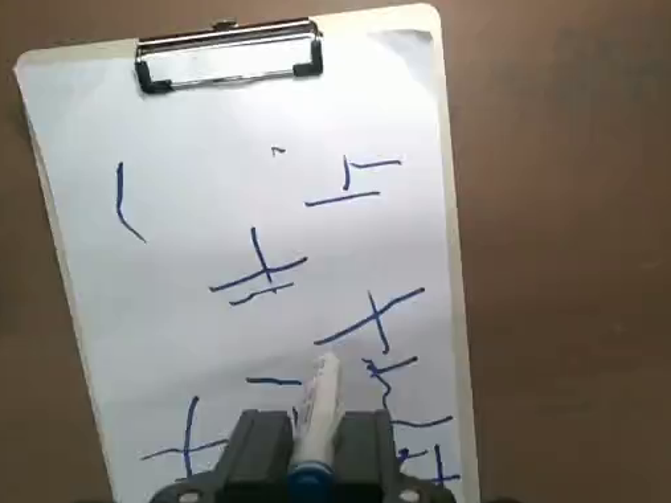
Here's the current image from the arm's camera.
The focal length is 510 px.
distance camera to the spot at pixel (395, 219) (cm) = 28.5
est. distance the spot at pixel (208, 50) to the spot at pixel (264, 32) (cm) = 3.0
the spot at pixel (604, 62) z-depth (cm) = 27.5
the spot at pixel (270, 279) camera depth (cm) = 28.8
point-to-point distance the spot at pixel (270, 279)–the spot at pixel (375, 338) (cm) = 6.8
